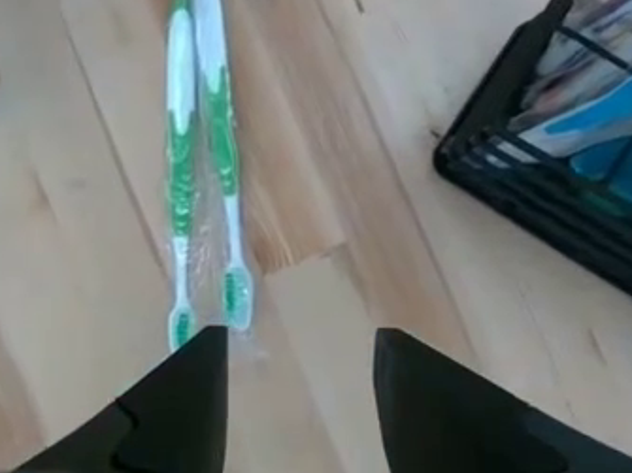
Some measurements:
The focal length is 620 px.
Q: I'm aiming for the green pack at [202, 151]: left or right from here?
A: From what I can see, left.
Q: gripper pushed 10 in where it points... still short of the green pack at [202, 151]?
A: No
